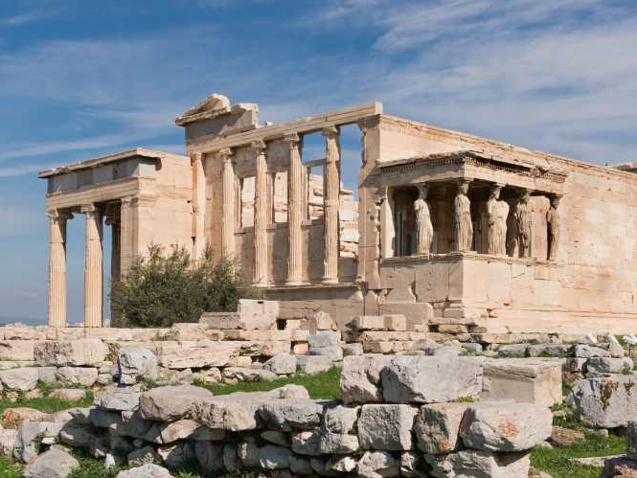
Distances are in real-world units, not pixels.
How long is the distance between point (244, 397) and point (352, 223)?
74.9ft

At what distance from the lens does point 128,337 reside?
18.7 metres

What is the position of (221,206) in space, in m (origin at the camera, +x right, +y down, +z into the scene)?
(-3.21, -1.08, 33.22)

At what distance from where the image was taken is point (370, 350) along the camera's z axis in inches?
832

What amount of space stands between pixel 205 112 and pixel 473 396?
26261mm

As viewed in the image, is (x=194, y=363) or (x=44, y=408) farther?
(x=194, y=363)

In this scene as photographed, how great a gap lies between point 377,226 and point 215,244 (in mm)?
7817

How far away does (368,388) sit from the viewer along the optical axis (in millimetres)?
8173

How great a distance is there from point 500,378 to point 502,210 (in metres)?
16.2

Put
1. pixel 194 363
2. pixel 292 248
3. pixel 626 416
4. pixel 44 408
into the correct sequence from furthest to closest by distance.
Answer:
pixel 292 248 > pixel 194 363 > pixel 44 408 > pixel 626 416

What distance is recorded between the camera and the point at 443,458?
24.3 ft

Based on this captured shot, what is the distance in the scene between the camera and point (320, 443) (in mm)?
8242

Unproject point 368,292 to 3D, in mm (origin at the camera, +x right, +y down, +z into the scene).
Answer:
(1356, 1460, 27167)

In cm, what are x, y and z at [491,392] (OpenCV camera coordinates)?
(182, 161, 1047)

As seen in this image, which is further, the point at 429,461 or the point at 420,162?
the point at 420,162

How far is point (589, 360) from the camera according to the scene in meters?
14.1

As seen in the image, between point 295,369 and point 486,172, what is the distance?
1068cm

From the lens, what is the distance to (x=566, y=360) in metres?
14.6

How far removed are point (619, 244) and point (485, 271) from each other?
10040mm

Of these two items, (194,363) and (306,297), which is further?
(306,297)

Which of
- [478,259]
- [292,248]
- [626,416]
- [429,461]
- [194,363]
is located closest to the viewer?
[429,461]

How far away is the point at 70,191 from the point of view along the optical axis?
1405 inches

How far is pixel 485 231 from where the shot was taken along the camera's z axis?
91.4 ft
